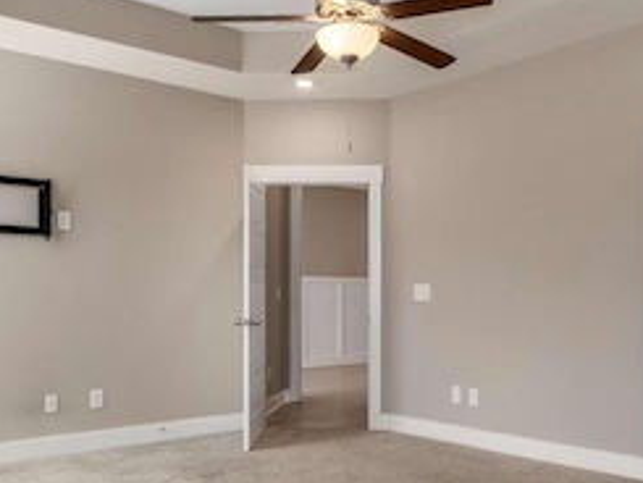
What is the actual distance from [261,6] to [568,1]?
6.90ft

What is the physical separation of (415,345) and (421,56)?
2.64 meters

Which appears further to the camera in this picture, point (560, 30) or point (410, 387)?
point (410, 387)

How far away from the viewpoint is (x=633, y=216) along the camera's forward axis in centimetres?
436

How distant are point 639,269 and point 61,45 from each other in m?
3.99

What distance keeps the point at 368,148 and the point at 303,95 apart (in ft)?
2.20

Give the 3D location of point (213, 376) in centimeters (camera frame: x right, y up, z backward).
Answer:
(-83, -111, -606)

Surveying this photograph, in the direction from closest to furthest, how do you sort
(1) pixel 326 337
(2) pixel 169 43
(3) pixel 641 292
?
(3) pixel 641 292
(2) pixel 169 43
(1) pixel 326 337

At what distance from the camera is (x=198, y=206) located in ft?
20.0

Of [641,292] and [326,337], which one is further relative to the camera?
[326,337]

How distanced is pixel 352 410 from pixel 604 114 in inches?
146

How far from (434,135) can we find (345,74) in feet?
2.73

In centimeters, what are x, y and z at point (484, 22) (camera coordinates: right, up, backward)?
(103, 134, -459)

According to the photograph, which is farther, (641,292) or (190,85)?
(190,85)

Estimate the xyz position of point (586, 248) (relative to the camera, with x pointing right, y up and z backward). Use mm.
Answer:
(1745, -47, -4634)

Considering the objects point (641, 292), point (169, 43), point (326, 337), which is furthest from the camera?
point (326, 337)

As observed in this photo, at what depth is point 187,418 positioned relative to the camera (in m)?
5.90

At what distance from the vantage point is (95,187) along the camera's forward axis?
564cm

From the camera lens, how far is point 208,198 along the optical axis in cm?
613

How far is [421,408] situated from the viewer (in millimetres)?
5734

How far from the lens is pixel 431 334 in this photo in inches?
225

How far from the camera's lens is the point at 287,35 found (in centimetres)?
560

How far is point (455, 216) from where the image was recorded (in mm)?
5589
